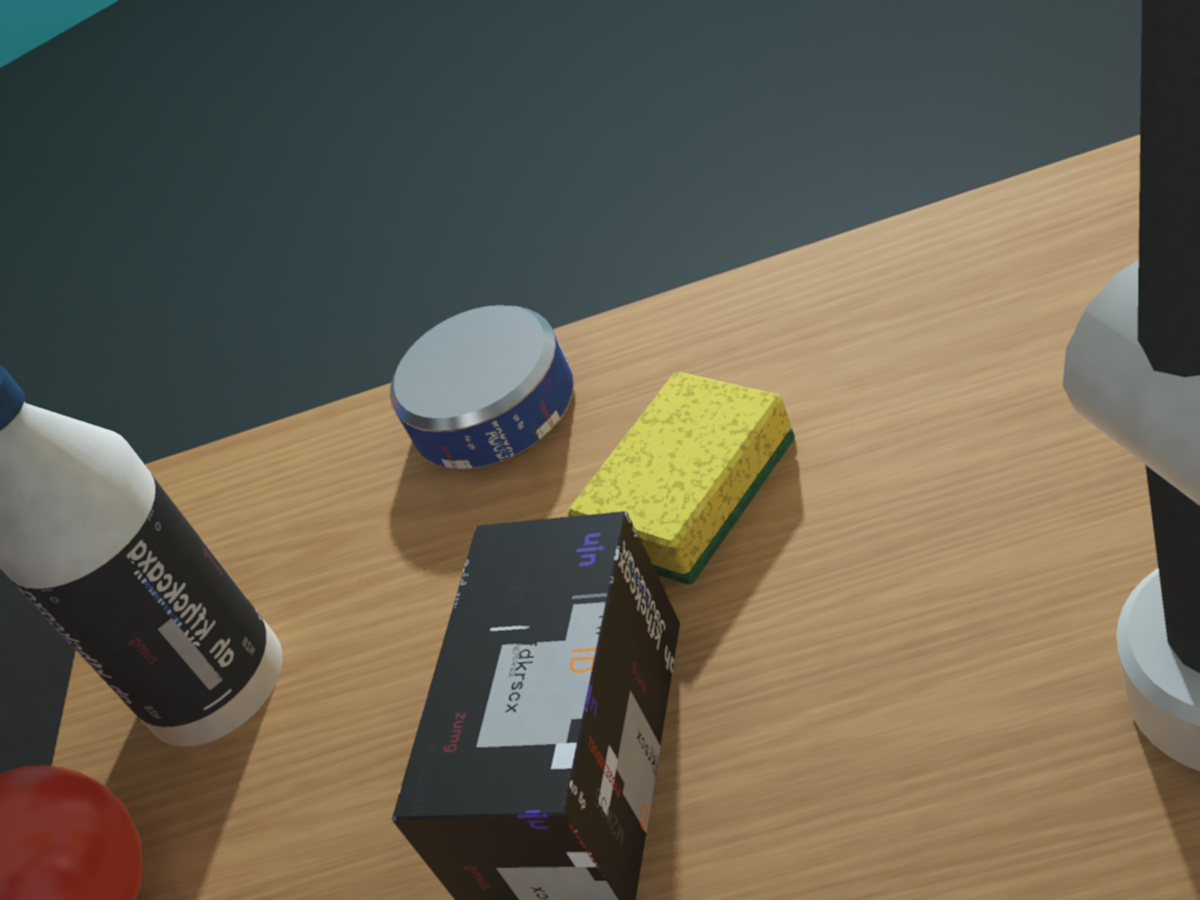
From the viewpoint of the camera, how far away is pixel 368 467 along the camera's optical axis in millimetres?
749

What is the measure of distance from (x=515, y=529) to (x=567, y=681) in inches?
3.17

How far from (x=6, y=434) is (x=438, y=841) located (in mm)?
220

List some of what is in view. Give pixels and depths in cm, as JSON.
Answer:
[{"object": "can", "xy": [482, 387], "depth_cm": 70.5}]

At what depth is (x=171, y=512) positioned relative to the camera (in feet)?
2.01

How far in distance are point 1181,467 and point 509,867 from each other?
0.839 feet

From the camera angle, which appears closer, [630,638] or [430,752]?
[430,752]

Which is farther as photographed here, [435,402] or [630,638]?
[435,402]

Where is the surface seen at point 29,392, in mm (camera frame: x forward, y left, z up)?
(2354, 884, 89)

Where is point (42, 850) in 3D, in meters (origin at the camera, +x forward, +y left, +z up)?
(0.552, 0.203, -0.146)

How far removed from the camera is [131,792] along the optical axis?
2.128 ft

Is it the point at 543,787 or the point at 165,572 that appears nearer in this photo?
the point at 543,787

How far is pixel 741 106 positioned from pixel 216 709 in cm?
176.6

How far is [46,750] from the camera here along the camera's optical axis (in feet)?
2.66

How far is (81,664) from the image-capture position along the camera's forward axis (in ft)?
2.35

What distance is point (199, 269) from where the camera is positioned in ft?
8.02

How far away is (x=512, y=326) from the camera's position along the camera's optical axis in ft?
2.40

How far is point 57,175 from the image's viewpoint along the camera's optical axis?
2.86 m
